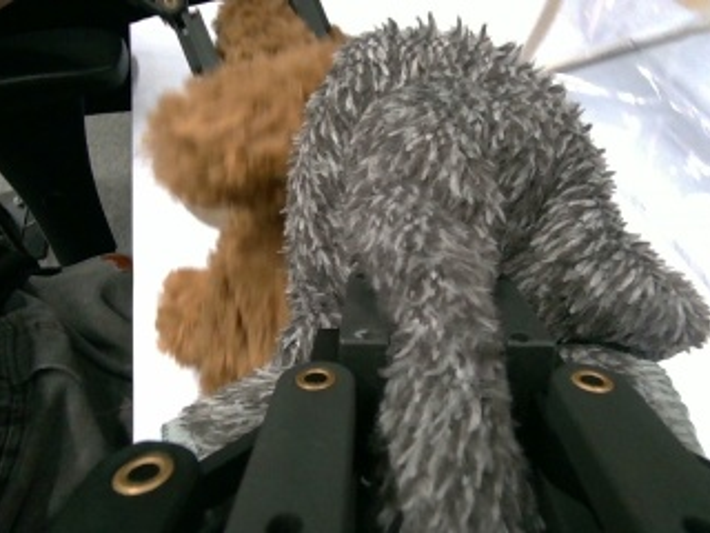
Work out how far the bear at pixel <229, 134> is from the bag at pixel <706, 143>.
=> Somewhere around 32.1 centimeters.
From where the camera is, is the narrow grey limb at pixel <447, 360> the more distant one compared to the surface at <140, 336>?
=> No.
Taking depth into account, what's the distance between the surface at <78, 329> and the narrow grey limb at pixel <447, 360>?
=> That's roughly 38.1 centimeters.
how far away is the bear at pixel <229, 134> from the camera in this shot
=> 17.0 centimeters, roughly.
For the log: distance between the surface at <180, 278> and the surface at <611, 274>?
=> Roughly 19.8 centimeters in a straight line.
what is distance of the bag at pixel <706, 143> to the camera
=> That's 31.6 centimeters.
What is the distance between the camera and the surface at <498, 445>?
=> About 6.4 centimeters.
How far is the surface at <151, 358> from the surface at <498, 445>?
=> It comes to 23.8 centimeters.
